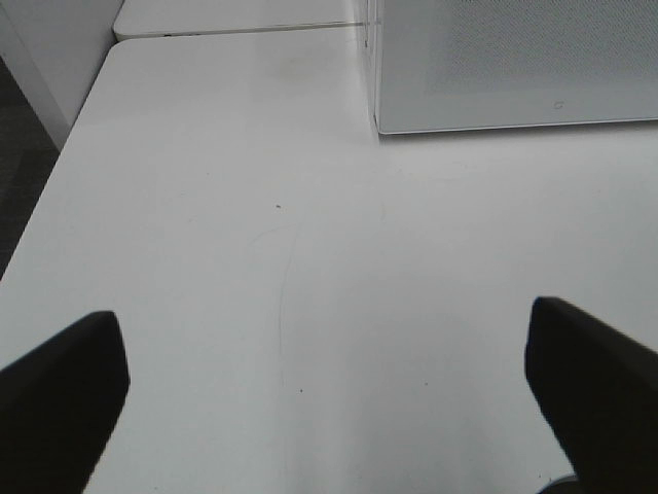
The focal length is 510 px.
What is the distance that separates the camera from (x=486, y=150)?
1.730ft

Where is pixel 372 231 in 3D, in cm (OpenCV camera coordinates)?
(4.2, 0.6, 46.8)

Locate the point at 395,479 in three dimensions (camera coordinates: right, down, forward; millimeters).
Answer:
(44, 165, 331)

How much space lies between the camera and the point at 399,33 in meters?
0.439

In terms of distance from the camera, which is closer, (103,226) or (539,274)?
(539,274)

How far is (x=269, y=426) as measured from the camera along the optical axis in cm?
35.8

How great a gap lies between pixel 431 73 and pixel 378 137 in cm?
10.1

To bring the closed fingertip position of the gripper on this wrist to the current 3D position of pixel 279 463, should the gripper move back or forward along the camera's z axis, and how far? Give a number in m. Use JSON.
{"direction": "forward", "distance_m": 0.220}

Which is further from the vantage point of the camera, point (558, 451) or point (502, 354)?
point (502, 354)

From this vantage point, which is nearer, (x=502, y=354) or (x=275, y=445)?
(x=275, y=445)

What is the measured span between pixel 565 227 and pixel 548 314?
383mm

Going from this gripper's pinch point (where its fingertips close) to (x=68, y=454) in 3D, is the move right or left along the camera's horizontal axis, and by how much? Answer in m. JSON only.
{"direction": "left", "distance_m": 0.049}

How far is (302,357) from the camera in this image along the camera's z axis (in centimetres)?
39.0

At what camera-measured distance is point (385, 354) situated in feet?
1.271

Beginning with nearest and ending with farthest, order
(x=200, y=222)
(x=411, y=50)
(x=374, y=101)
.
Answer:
(x=411, y=50)
(x=200, y=222)
(x=374, y=101)

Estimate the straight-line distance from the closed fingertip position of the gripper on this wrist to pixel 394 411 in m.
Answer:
0.263

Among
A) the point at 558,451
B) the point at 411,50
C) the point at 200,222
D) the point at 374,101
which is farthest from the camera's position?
the point at 374,101

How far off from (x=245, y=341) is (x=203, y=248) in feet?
0.351

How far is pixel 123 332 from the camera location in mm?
413

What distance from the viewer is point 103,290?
44.2 cm

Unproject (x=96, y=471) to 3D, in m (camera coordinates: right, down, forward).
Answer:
(-0.155, 0.167, 0.345)

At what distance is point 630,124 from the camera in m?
0.540

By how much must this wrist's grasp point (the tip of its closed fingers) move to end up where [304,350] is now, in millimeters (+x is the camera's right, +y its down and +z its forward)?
(-17, 66, 273)

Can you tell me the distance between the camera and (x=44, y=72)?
1.762 feet

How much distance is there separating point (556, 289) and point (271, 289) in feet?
0.769

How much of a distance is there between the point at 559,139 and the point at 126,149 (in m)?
0.464

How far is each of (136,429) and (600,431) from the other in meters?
0.343
